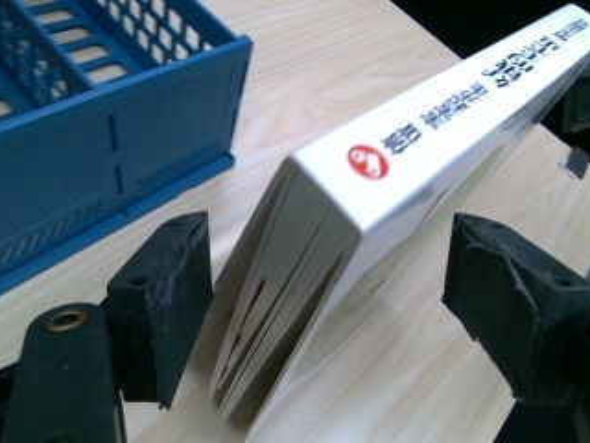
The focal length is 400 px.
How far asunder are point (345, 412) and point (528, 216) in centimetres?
24.3

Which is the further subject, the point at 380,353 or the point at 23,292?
the point at 380,353

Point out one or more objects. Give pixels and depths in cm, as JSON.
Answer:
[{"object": "book", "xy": [423, 120], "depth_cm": 7.4}]

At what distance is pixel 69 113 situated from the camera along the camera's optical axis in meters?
0.156

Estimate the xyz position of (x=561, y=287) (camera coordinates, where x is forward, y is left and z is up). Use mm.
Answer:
(67, -45, -11)

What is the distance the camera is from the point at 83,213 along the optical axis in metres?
0.209

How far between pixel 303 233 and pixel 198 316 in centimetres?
4.0

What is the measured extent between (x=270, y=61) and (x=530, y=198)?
26.5 cm

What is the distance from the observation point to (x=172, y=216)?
0.814 ft

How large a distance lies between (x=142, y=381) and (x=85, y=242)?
0.169m

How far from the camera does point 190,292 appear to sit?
0.293 ft

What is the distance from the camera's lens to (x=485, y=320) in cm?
8.5

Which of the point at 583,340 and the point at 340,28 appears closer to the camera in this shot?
the point at 583,340

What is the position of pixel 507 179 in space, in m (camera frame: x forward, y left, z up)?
(0.365, -0.195, 0.038)

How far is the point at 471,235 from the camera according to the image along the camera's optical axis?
0.296ft

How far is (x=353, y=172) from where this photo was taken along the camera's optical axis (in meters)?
0.065

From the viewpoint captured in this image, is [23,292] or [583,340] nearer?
[583,340]

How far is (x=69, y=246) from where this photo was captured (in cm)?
21.4
